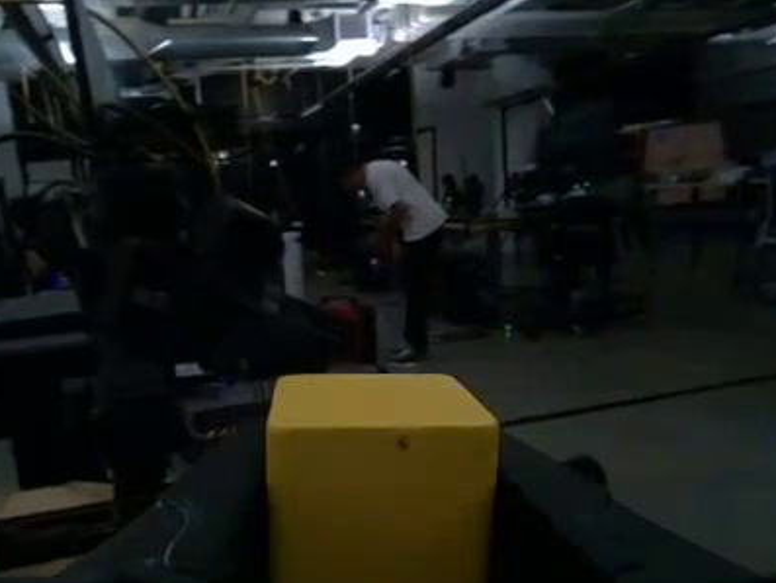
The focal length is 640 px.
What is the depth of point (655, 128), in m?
4.633
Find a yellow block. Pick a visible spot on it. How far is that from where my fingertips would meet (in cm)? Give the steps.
Where the fingertips would meet: pixel (368, 446), depth ≈ 10.9 cm
Yellow block: pixel (380, 511), depth ≈ 8.1 cm
Ahead = object depth - fingertip depth = 8.1 - 10.9 = -2.8 cm
Right of the fingertips ≈ -0.1 cm
Down from the fingertips ≈ 0.4 cm
Total distance = sqrt(ahead^2 + right^2 + down^2) = sqrt((-2.8)^2 + (-0.1)^2 + 0.4^2) = 2.8 cm
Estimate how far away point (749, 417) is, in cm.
295.3
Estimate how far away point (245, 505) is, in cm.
7.6
